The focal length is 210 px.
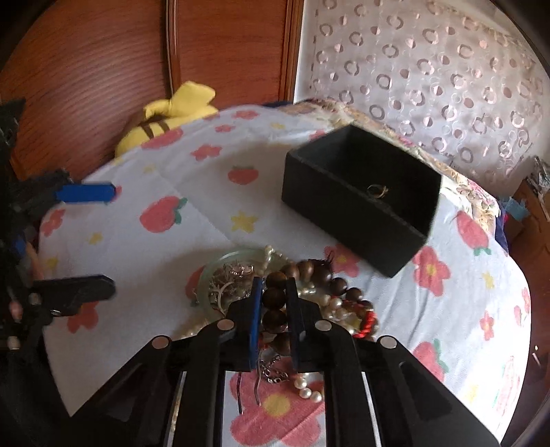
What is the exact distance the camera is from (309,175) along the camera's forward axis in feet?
0.525

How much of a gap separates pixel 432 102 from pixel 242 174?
1942mm

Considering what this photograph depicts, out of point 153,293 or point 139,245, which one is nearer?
point 153,293

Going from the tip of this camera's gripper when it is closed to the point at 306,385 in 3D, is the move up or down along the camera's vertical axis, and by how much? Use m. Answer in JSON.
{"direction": "down", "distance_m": 0.058}

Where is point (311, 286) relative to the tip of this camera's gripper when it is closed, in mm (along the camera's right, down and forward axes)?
(24, 1, 9)

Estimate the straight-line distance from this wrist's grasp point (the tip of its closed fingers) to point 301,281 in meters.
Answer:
0.019

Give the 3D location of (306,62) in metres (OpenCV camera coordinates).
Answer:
(0.331, -1.736, 1.634)

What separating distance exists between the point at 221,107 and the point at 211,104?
0.065m

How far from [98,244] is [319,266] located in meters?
0.214

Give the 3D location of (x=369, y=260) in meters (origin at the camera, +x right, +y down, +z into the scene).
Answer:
(0.080, 0.024, 0.164)

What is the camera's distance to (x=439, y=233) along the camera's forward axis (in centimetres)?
19.6

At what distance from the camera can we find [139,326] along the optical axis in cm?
12.2

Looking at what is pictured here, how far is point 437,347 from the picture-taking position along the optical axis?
4.59 inches

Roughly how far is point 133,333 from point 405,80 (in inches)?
83.57

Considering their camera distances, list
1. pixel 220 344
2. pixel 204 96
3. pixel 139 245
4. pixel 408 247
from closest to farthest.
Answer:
pixel 220 344
pixel 408 247
pixel 139 245
pixel 204 96

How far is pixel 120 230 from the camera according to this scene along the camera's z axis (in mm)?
176

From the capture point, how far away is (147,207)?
0.645ft

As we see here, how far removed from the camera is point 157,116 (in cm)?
53.2

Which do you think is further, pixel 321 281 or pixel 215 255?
pixel 215 255

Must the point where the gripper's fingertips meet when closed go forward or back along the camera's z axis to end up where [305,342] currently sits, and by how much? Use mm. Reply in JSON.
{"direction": "back", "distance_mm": 57}

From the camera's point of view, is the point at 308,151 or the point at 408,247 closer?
the point at 408,247

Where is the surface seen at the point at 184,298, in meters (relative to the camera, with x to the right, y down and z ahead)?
(-0.066, 0.050, 0.141)

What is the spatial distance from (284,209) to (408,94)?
1945 millimetres

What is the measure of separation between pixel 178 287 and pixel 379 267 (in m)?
0.162

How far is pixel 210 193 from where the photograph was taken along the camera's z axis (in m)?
0.212

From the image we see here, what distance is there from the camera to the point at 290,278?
0.116 m

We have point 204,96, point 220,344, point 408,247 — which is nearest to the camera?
point 220,344
